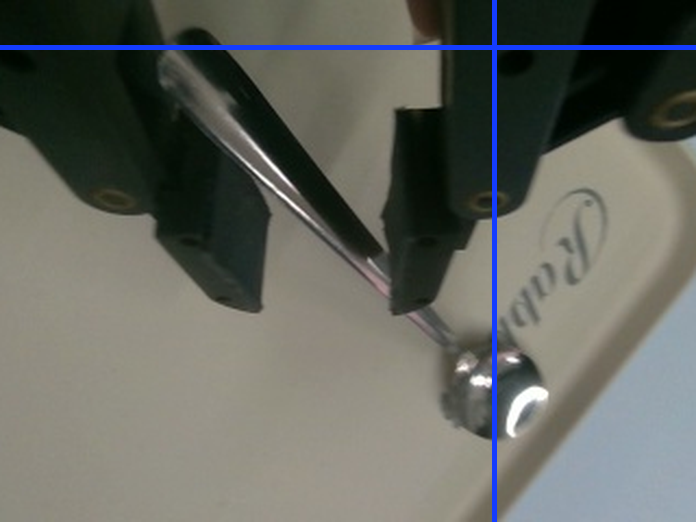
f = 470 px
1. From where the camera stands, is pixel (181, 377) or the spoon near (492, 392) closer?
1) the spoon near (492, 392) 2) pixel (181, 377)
2
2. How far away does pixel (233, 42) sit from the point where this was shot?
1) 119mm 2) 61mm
1
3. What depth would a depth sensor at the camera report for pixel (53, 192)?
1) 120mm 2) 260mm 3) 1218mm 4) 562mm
1
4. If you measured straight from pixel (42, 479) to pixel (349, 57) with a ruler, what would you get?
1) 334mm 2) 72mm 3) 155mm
3
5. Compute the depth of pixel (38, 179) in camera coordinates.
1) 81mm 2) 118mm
2
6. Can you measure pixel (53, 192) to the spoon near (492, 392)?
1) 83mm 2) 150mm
2
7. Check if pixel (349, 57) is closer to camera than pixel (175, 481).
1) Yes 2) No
1
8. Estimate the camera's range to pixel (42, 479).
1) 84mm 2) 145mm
2
